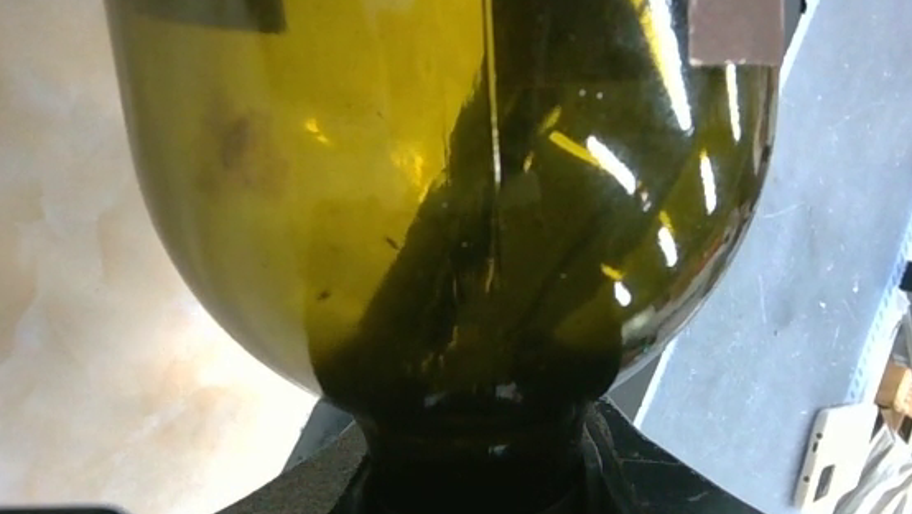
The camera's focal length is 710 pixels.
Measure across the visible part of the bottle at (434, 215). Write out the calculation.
Actual size ≈ 6.2 cm
Opposite edges: (152, 215), (749, 215)
Apparent size = 749 - 152 = 597 px
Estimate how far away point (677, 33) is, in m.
0.06
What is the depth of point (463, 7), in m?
0.06
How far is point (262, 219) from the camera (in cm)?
6.3
